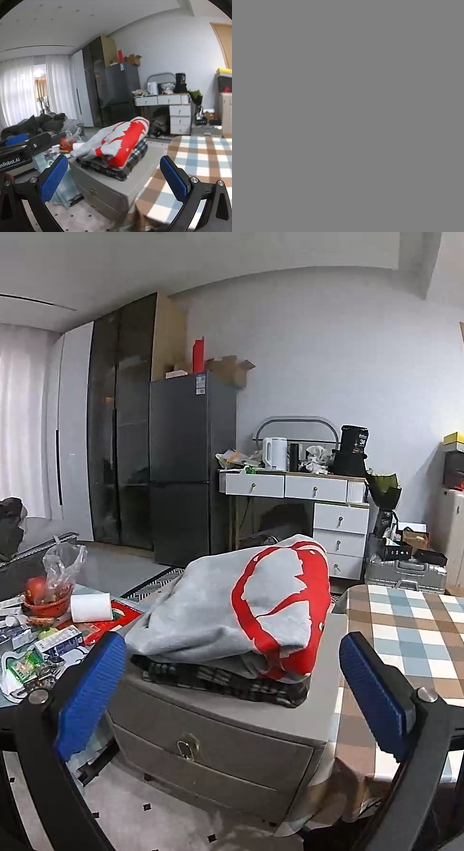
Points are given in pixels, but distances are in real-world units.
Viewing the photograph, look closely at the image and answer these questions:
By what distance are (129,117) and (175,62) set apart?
143.8cm

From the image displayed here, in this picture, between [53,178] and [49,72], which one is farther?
[49,72]

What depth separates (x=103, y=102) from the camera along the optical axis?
101.02 inches

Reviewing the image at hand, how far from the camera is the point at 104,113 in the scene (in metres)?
2.62

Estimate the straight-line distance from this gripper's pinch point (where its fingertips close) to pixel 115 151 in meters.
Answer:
0.17

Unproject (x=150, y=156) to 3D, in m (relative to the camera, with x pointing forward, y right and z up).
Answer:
(0.431, 0.150, -0.168)

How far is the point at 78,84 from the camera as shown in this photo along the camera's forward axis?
2.98 m

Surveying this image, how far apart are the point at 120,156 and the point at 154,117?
5.987 ft

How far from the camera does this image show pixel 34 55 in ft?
6.94

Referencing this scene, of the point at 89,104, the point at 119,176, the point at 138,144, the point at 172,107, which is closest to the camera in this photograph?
the point at 119,176

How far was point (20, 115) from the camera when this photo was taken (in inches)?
79.17

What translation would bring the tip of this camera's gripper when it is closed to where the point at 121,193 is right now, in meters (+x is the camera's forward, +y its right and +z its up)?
(0.130, 0.017, -0.175)

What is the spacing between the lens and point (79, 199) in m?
0.58

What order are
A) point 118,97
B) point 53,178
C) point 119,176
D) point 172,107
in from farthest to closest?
point 118,97 → point 172,107 → point 119,176 → point 53,178

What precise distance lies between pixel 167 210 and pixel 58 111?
10.638 ft

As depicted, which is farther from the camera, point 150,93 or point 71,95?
point 71,95

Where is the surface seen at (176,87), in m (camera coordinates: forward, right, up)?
(1.532, 0.960, 0.458)

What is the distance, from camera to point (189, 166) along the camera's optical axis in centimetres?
33.8

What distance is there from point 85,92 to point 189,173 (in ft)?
9.57

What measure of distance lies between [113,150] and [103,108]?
2.35 metres

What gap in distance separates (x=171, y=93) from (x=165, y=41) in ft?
3.84

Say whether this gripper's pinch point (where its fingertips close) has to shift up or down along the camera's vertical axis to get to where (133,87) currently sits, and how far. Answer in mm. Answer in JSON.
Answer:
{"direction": "up", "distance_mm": 611}

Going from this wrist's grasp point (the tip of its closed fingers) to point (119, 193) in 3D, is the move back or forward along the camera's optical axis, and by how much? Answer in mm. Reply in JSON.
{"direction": "forward", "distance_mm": 135}

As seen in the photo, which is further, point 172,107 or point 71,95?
point 71,95

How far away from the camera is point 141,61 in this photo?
84.14 inches

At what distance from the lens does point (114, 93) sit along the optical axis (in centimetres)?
223.5

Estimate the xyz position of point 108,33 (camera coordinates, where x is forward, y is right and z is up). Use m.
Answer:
(2.322, -0.173, 2.201)
